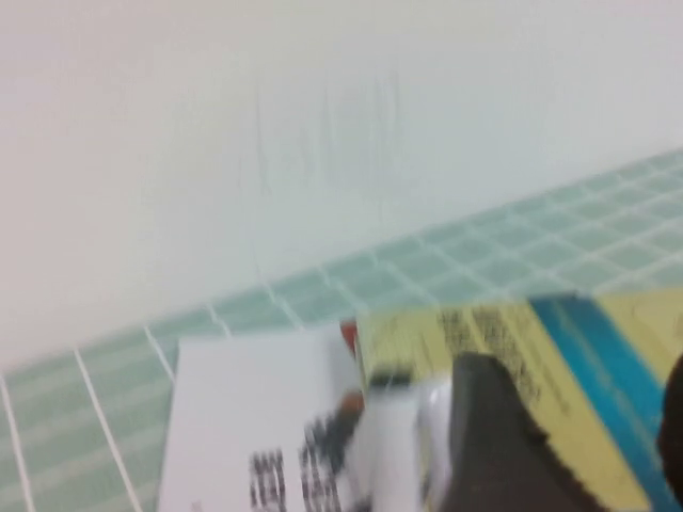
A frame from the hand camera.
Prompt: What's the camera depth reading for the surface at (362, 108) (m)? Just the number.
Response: 0.479

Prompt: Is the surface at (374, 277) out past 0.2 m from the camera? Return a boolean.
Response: true

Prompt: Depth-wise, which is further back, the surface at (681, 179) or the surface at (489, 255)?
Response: surface at (681, 179)

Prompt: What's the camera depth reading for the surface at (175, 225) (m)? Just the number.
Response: 0.452

